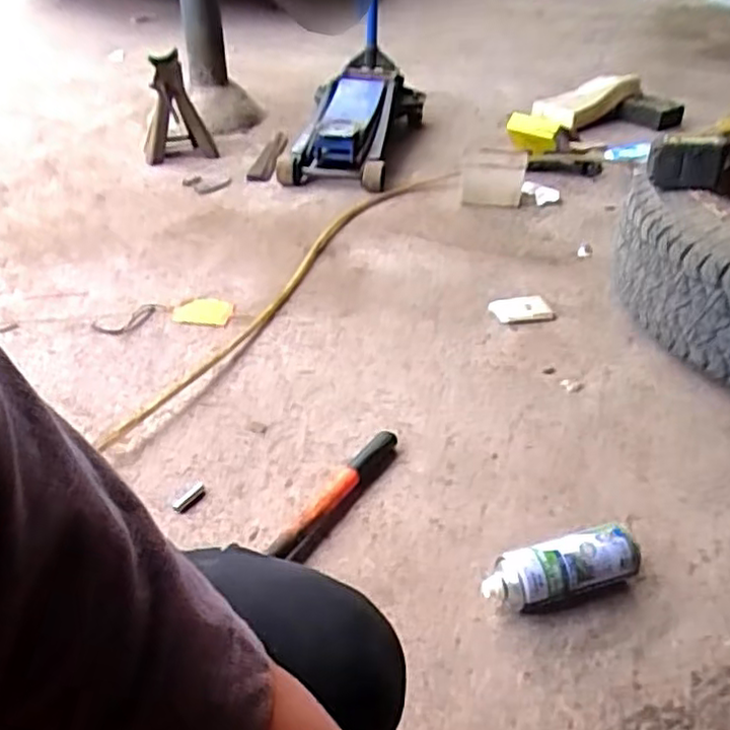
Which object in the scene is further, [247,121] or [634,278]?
[247,121]

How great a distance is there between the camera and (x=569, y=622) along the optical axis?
78.7 centimetres

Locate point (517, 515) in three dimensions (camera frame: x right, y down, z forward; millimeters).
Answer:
(198, 196, 900)

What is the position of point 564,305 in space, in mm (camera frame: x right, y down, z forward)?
(364, -108, 1264)

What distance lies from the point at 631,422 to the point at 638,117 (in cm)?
113.0

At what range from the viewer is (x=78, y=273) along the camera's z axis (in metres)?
1.41

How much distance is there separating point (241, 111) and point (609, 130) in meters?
1.02

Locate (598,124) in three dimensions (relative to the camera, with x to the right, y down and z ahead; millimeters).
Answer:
(631, -651, 1870)

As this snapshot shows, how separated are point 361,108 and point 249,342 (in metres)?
0.74

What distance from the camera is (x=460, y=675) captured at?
73.6 centimetres

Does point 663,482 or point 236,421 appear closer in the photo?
point 663,482

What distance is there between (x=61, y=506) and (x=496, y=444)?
33.34 inches

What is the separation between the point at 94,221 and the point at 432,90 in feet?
3.75

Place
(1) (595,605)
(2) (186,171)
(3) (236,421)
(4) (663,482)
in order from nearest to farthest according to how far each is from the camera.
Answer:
(1) (595,605) < (4) (663,482) < (3) (236,421) < (2) (186,171)

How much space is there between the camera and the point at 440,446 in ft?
3.33

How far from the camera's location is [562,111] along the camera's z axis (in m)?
1.88

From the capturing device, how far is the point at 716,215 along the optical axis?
1014mm

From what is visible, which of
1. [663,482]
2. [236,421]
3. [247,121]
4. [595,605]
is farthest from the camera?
[247,121]

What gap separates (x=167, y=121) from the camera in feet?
5.81

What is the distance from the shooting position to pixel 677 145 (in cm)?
105.7

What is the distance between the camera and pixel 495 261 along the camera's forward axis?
1.39 metres

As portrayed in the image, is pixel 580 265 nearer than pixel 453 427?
No

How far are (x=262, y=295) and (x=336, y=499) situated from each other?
0.54m
